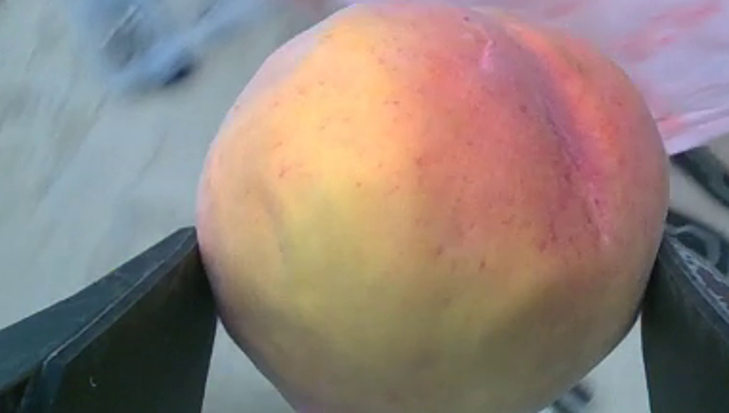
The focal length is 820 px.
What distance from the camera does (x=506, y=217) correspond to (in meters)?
0.12

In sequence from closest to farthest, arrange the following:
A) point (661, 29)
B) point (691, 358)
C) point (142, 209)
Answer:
point (691, 358), point (661, 29), point (142, 209)

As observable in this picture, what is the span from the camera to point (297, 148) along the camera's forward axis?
11.9 cm

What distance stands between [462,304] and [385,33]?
0.04 meters

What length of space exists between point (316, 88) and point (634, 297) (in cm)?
6.1

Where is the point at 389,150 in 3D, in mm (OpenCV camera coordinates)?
(4, -8, 115)

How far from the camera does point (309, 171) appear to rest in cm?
11.7

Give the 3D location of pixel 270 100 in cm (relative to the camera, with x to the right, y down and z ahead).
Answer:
(-1.4, -1.6, 12.7)

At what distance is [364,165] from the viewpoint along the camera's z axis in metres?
0.12

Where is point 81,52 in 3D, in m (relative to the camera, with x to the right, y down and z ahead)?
(-0.198, -0.111, 0.604)

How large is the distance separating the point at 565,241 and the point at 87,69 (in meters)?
0.54

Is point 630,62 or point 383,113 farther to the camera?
point 630,62

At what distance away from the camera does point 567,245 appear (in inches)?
4.65

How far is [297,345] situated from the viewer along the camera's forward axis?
4.84 inches

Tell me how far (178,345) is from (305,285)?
2.2 cm

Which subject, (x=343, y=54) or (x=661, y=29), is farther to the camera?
(x=661, y=29)

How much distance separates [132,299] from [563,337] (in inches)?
2.38

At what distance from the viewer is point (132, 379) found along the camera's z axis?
11.0 cm

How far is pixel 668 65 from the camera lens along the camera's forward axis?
34.6 cm

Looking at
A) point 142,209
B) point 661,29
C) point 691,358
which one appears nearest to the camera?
point 691,358

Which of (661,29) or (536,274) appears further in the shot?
(661,29)

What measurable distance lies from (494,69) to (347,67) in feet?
0.07

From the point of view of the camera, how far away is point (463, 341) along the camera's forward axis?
117mm
